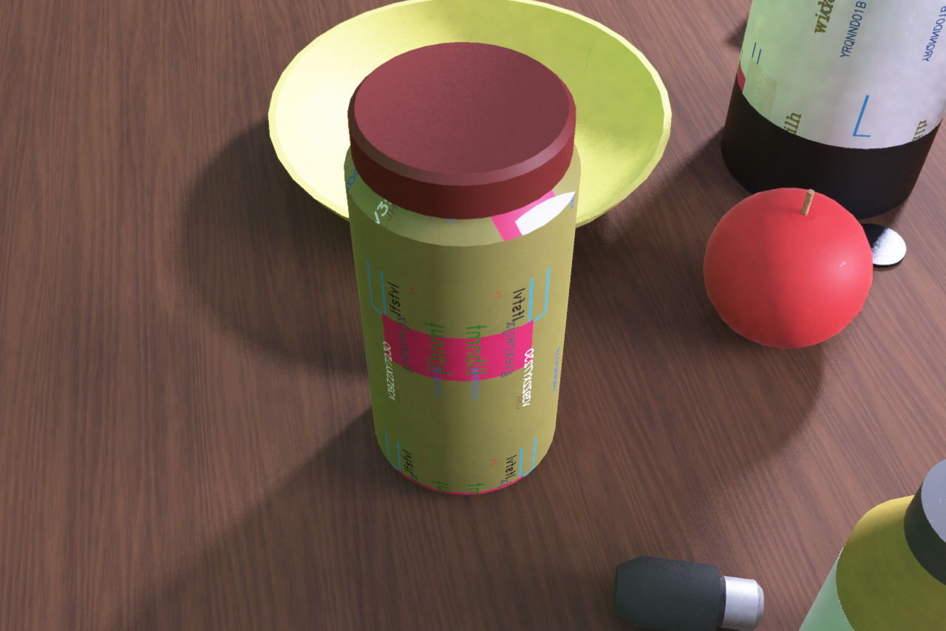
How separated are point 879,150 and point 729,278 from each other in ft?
0.33

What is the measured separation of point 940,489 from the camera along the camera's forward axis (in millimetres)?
239

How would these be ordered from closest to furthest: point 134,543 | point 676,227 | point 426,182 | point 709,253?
1. point 426,182
2. point 134,543
3. point 709,253
4. point 676,227

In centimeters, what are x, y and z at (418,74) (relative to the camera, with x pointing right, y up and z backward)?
(-1.5, 6.5, -27.9)

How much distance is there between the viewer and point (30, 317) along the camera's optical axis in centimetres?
41.3

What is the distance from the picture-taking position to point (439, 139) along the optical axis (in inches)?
10.26

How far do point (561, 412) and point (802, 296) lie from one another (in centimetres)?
9.5

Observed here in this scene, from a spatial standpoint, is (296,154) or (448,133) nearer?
(448,133)

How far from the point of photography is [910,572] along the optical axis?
24.4 cm

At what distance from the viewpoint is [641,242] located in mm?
441

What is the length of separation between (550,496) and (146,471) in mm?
141

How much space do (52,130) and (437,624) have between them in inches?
12.19

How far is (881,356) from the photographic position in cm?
39.9

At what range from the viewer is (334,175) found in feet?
1.48

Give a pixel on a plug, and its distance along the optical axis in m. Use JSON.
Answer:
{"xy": [684, 596], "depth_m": 0.312}

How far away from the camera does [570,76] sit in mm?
494

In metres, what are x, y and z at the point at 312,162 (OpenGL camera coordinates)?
(-0.069, 0.065, -0.447)

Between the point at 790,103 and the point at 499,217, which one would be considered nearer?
the point at 499,217
